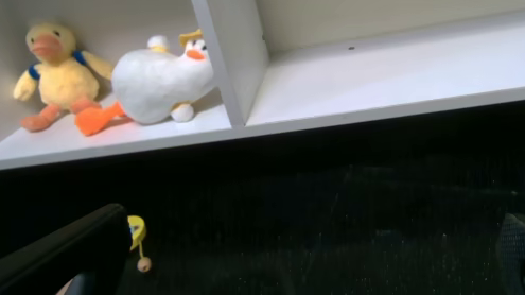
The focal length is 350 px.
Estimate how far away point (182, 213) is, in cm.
36.7
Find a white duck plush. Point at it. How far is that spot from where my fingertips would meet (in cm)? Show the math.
Where the fingertips would meet: pixel (296, 230), depth ≈ 9.7 cm
White duck plush: pixel (159, 82), depth ≈ 33.9 cm
Forward = object depth - fingertip depth = 33.9 - 9.7 = 24.2 cm
Right of the fingertips ≈ -13.3 cm
Down from the fingertips ≈ -5.9 cm
Total distance = √(forward² + right² + down²) = √(24.2² + (-13.3)² + (-5.9)²) = 28.2 cm
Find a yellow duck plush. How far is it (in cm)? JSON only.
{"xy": [53, 72], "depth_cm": 42.6}
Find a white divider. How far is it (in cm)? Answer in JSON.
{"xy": [217, 19], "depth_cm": 29.5}
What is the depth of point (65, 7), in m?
0.451
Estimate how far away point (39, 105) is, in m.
0.454
